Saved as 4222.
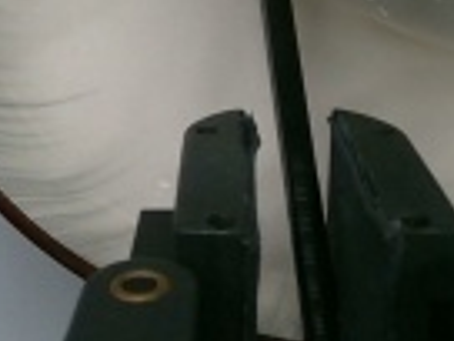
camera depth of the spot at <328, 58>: 0.148 metres
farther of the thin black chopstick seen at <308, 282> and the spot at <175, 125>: The spot at <175, 125>
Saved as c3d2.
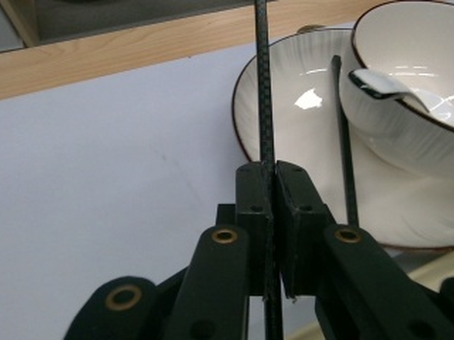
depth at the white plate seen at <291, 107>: 0.221 metres
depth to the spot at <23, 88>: 0.271 metres
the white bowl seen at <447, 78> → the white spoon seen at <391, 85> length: 0.116 metres
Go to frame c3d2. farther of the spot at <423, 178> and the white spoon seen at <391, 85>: The spot at <423, 178>
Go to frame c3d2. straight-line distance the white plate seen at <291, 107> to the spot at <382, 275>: 0.177 metres
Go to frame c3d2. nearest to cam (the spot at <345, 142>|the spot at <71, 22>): The spot at <345, 142>
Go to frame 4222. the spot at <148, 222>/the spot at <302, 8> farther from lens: The spot at <302, 8>
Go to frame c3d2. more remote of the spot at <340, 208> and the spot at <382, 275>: The spot at <340, 208>
